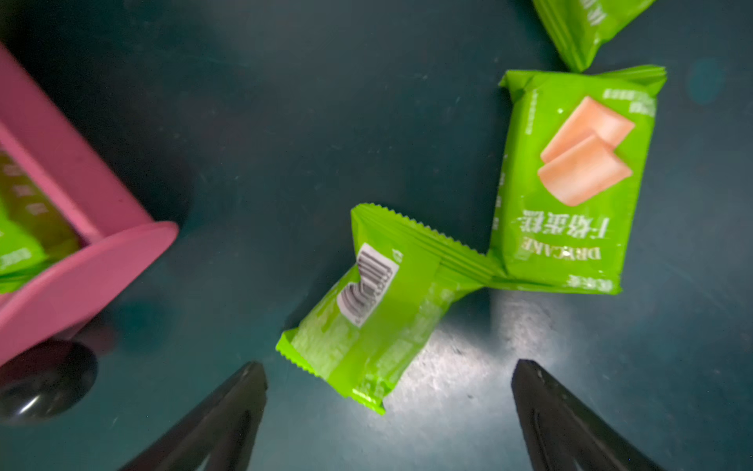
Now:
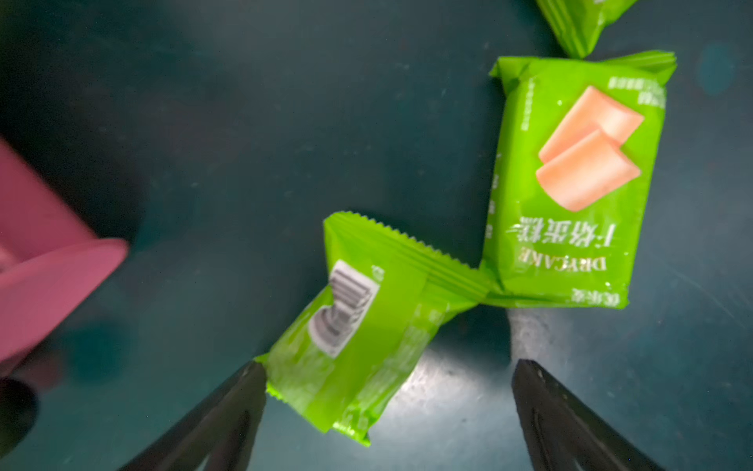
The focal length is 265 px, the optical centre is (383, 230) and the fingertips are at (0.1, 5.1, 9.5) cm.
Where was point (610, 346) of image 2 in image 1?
[606, 332]
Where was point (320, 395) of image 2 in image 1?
[344, 361]
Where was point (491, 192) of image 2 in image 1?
[498, 189]
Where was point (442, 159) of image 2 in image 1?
[455, 159]
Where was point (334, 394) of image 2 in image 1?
[357, 360]
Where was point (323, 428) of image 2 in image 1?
[344, 393]
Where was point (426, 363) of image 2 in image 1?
[437, 343]
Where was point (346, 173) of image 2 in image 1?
[370, 169]
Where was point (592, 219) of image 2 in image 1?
[587, 214]
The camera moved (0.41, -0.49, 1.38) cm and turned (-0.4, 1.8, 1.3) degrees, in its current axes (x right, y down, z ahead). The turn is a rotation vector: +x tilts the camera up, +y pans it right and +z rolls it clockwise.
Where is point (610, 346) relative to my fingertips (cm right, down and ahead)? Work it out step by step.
In image 1: (606, 332)
Lens distortion: small
Without the rotation = (606, 332) rotated by (0.4, -1.8, -1.3) degrees = (594, 322)
Shift in y = 322 - 346 = -24 px
Pixels from centre = 322 - 230 = 92 px
Depth = (focal length · move down - pixels from centre · move ahead) / shift = (265 · (-0.49) - 92 · 1.38) / (-24) = (-129.85 - 126.96) / (-24) = -256.81 / (-24) = 10.7 cm
Right of the camera ≈ 9.2 cm
Down from the camera ≈ 4.4 cm
From the fingertips = (right, down, depth) - fingertips = (9.2, 4.4, 10.7) - (0.1, 5.1, 9.5) = (9.1, -0.7, 1.2) cm
Is that point where the fingertips would close? no
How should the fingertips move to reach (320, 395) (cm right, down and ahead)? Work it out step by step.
In image 1: (344, 361)
Lens distortion: small
Without the rotation = (344, 361) rotated by (0.4, -1.8, -1.3) degrees = (339, 360)
Shift in y = 360 - 395 = -35 px
Pixels from centre = 360 - 230 = 130 px
Depth = (focal length · move down - pixels from centre · move ahead) / shift = (265 · (-0.49) - 130 · 1.38) / (-35) = (-129.85 - 179.4) / (-35) = -309.25 / (-35) = 8.8 cm
Right of the camera ≈ -2.1 cm
Down from the camera ≈ 5.2 cm
From the fingertips = (right, down, depth) - fingertips = (-2.1, 5.2, 8.8) - (0.1, 5.1, 9.5) = (-2.2, 0.1, -0.7) cm
Is that point where the fingertips would close? maybe
